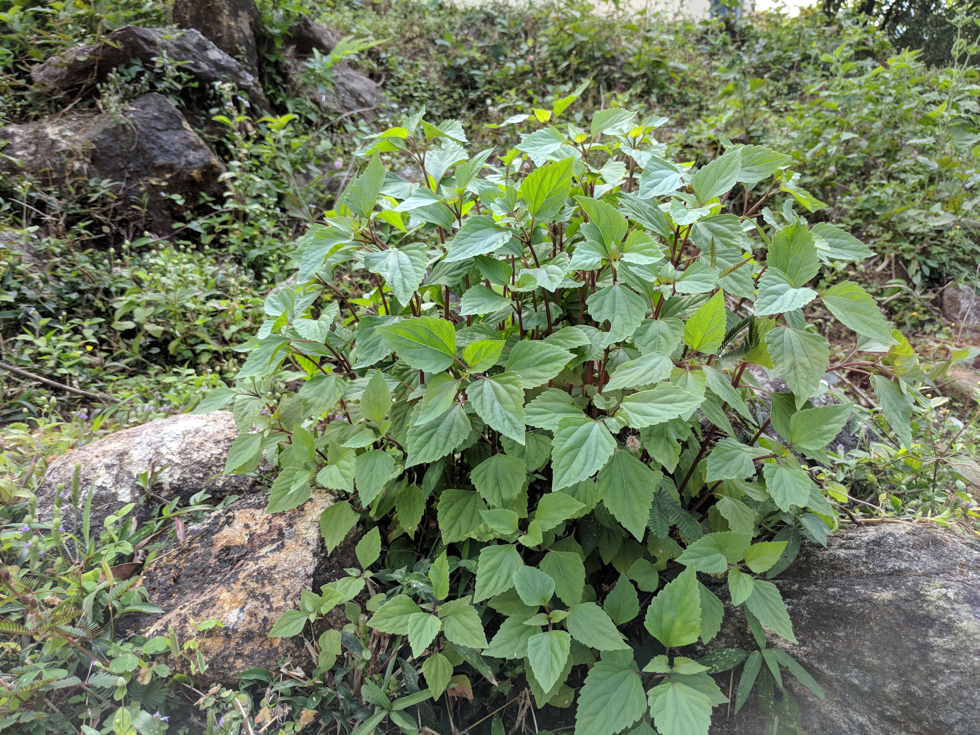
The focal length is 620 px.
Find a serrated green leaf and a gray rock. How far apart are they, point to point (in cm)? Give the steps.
Serrated green leaf: pixel (628, 491), depth ≈ 61.0 cm
Gray rock: pixel (144, 49), depth ≈ 173.4 cm
Difference across the image ≈ 149.9 cm
Depth difference = 173.4 - 61.0 = 112.4 cm
Straight-line distance = √(difference across the image² + depth difference²) = √(149.9² + 112.4²) = 187.4 cm
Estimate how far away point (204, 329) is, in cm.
132.2
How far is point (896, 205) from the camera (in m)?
1.626
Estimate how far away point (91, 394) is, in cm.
116.1
